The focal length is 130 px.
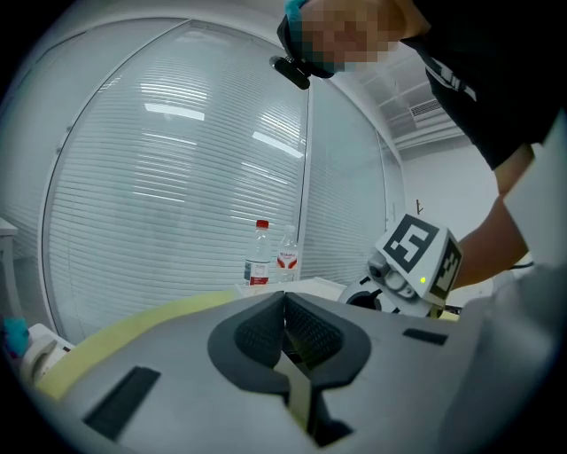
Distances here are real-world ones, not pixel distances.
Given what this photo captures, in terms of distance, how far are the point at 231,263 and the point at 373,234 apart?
1134mm

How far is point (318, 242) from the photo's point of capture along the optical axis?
69.5 cm

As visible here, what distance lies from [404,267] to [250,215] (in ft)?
1.623

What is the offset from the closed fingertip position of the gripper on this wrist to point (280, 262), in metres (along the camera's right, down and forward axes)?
(-0.019, 0.052, 0.263)

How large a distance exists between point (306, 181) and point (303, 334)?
0.642m

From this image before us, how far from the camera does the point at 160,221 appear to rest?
35.5 cm

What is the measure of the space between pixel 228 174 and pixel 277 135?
32.4 cm

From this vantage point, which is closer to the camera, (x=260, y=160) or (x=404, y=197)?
(x=260, y=160)

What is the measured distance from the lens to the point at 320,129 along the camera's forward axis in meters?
0.724

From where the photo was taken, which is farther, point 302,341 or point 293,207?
point 293,207

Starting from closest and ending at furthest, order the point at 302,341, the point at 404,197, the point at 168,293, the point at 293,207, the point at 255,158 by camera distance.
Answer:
1. the point at 302,341
2. the point at 168,293
3. the point at 255,158
4. the point at 293,207
5. the point at 404,197

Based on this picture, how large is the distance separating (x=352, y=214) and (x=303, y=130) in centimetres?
61.6

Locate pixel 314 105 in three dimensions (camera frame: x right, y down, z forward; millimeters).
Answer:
(201, -808, 709)

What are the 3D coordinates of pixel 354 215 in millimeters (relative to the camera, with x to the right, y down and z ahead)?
(501, -77, 881)

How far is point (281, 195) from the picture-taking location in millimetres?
590

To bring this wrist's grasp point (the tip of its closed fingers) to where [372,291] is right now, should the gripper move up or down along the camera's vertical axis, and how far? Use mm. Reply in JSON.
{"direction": "down", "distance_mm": 37}

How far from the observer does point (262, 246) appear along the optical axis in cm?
33.4

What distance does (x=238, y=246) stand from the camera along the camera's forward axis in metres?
0.499

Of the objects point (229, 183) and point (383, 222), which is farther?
point (383, 222)

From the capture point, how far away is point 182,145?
1.235 feet

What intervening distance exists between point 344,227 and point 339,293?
594mm

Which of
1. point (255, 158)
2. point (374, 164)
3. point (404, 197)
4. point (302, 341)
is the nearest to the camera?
point (302, 341)

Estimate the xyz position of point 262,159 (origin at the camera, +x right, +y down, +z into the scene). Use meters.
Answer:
(-0.094, -0.292, 0.544)

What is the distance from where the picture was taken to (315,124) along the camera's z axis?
70.6cm

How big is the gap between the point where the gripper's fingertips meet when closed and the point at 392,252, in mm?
133

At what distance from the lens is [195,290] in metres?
0.411

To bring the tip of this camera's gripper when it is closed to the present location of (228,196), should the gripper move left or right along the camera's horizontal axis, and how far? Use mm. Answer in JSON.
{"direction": "left", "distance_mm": 219}
